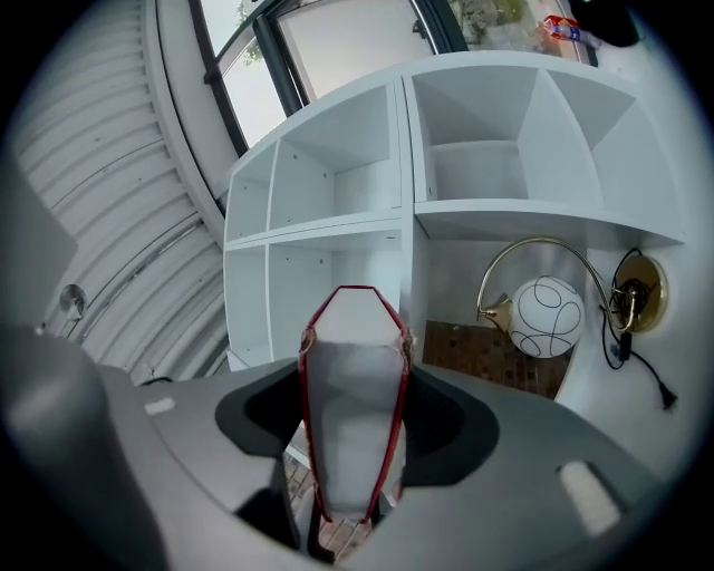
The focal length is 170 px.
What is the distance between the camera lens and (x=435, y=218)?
213mm

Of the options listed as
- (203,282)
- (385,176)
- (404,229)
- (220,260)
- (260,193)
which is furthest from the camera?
(220,260)

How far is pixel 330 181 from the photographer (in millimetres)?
532

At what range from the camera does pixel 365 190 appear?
0.495 m

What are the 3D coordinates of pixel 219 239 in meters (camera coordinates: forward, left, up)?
(1.171, 1.175, 0.358)

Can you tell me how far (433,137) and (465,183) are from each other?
0.642 feet

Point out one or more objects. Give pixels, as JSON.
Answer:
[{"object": "globe lamp", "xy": [547, 316]}]

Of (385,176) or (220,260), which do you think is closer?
(385,176)

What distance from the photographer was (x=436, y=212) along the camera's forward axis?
189 mm

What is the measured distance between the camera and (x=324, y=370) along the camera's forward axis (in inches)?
2.84

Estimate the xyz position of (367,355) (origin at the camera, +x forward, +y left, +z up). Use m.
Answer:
(0.071, -0.004, -0.033)

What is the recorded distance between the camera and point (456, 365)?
714mm

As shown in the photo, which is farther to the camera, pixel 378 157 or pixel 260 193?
pixel 260 193

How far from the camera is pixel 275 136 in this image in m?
0.348

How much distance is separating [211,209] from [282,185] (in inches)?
46.48

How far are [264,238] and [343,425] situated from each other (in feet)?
1.342

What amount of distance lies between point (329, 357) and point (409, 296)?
16.1 cm

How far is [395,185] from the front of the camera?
0.212 m
